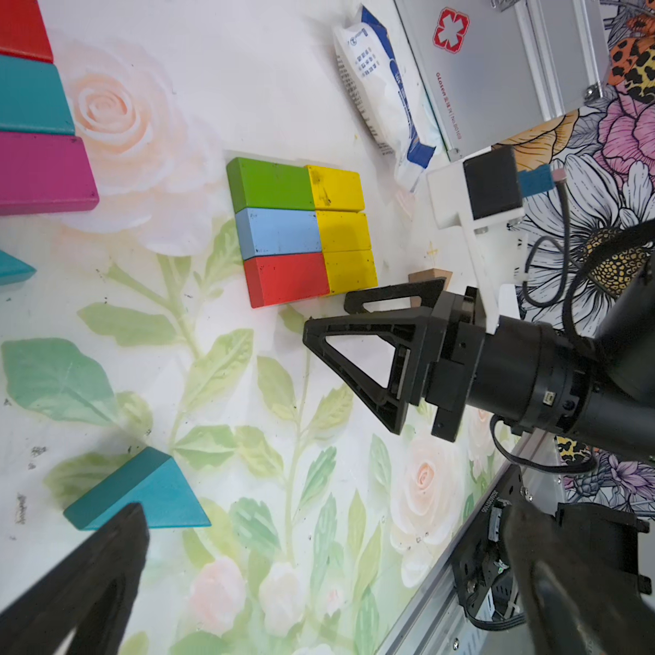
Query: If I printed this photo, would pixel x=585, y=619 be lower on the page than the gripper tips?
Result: yep
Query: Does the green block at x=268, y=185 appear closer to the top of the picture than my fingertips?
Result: yep
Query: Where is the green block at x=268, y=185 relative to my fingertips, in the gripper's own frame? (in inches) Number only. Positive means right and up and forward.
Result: -1.6, 2.0, 7.6
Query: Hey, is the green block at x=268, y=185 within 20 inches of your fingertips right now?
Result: yep
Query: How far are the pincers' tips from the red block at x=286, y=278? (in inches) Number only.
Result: 6.8
